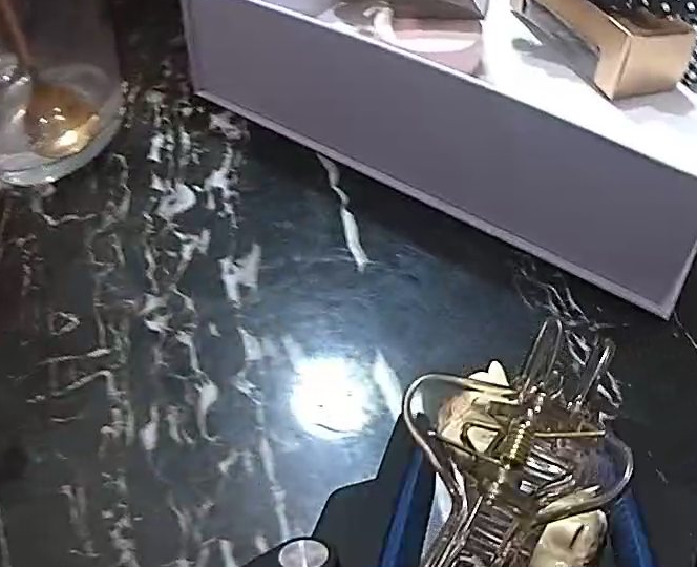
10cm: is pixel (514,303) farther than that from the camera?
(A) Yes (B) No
(A) Yes
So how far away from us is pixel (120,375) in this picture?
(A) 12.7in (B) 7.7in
(B) 7.7in
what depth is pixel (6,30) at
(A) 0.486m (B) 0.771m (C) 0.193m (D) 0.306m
(C) 0.193m
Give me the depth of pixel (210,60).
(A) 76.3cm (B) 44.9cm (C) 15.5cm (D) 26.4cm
(D) 26.4cm
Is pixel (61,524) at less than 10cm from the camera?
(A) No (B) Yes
(A) No
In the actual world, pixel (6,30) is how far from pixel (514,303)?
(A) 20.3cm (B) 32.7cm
(A) 20.3cm
